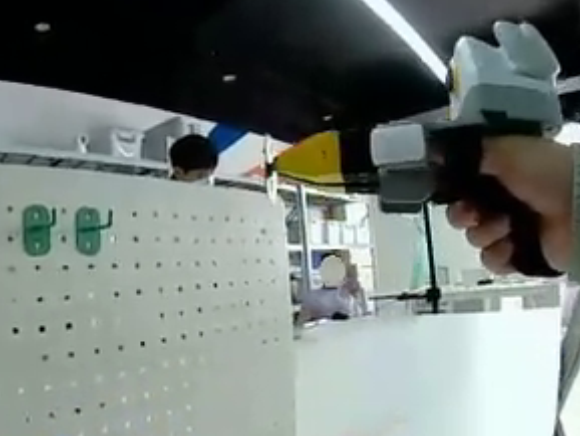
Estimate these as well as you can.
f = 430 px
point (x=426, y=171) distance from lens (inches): 8.7
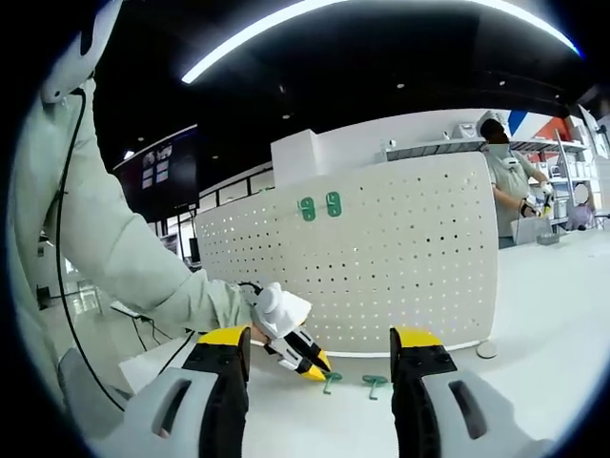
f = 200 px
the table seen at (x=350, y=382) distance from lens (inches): 11.3
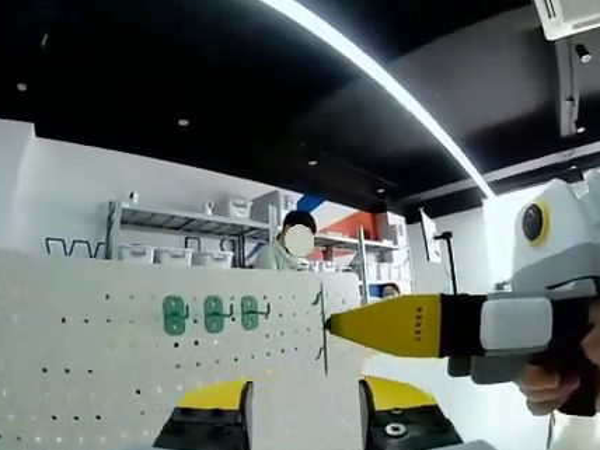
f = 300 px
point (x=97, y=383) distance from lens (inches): 8.4
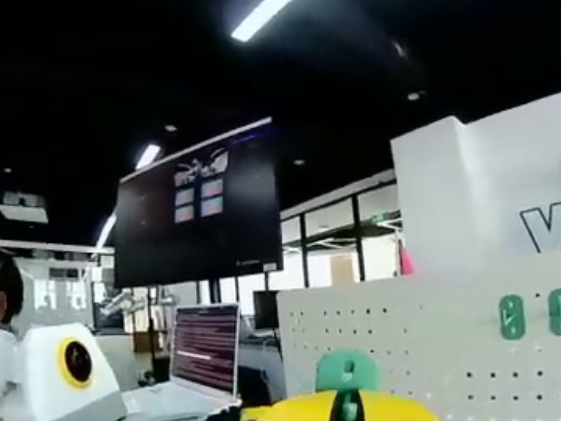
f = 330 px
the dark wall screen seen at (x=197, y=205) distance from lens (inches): 31.7
